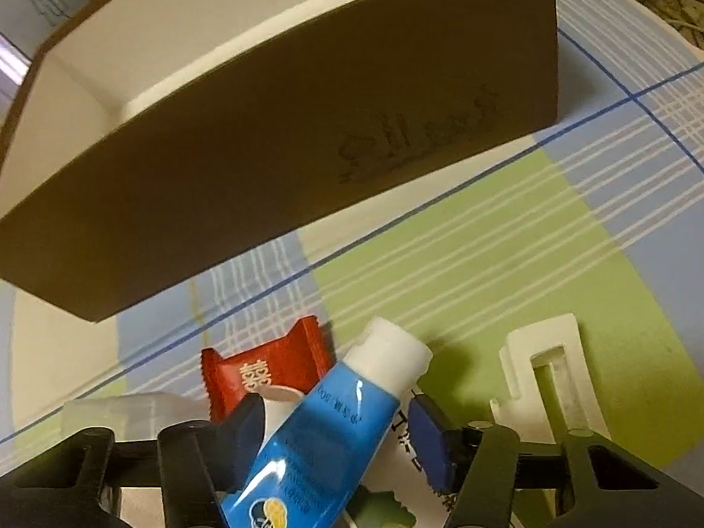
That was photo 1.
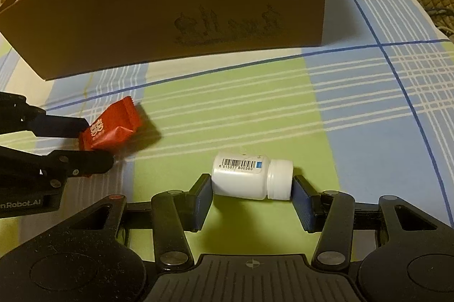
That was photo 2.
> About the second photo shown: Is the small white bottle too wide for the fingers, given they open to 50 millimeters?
nope
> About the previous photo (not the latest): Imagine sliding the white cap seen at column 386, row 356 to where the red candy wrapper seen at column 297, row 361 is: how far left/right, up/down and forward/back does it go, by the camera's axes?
left: 36 millimeters, then down: 11 millimeters, then forward: 60 millimeters
